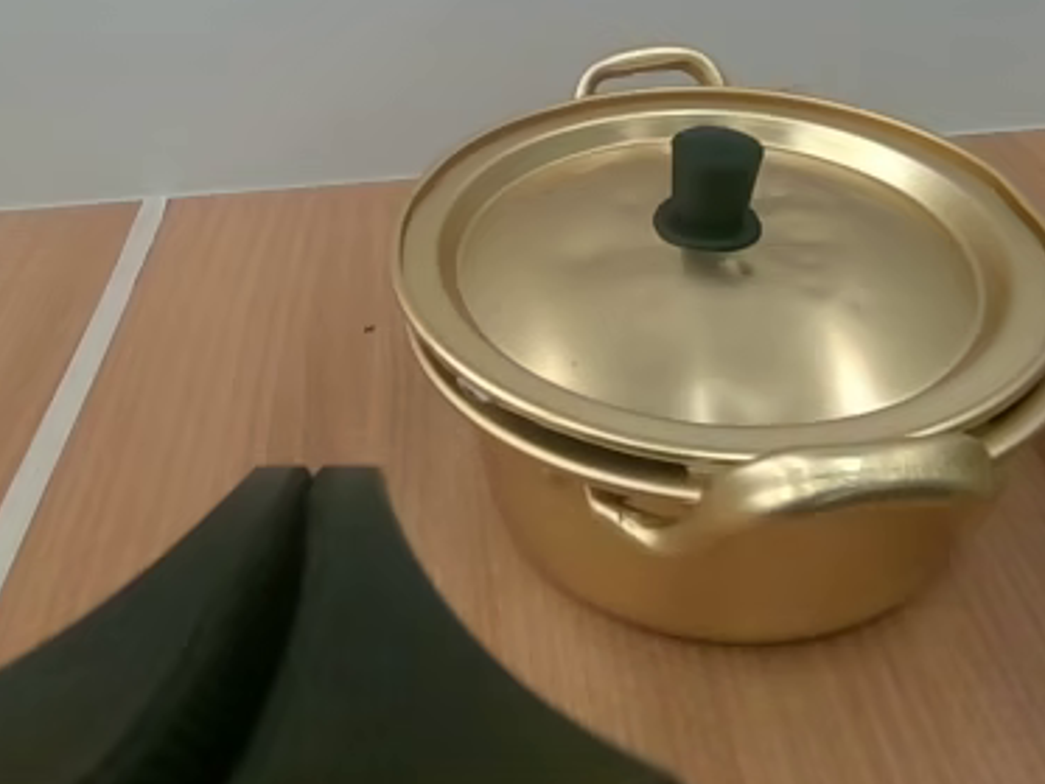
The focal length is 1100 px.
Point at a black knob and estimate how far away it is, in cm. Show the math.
Pixel: (713, 189)
Endpoints: (706, 253), (711, 124)
Span in pixels = √((711 - 706)² + (253 - 124)²) = 129 px
Real span ≈ 3.3 cm
Depth = focal length · real span / span in pixels = 1100 · 3.3 / 129 = 28.1 cm
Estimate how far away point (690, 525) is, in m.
0.216
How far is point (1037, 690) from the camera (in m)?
0.249
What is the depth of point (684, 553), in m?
0.223
